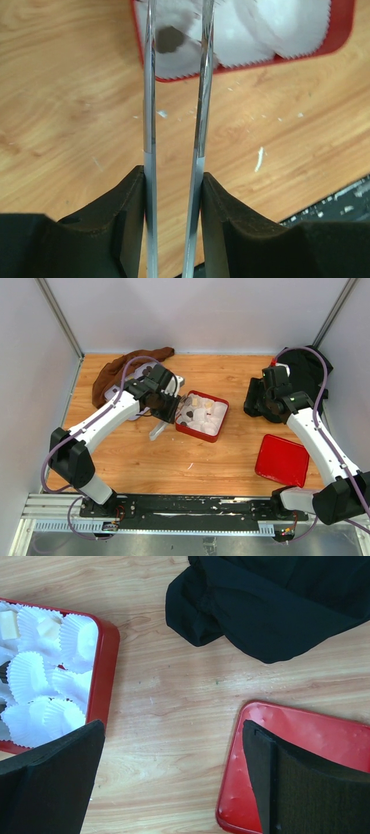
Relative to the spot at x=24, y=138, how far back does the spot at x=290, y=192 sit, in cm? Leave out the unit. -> 9.2
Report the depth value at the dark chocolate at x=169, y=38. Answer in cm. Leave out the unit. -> 24.0
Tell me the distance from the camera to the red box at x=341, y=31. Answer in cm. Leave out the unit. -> 23.4
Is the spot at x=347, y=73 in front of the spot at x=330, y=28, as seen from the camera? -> no
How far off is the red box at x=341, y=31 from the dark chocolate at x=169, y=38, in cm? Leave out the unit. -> 15.5
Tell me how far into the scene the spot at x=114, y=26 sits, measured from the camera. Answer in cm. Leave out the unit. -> 24.2
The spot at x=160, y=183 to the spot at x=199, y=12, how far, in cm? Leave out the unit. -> 19.2
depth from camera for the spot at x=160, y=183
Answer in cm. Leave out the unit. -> 31.4
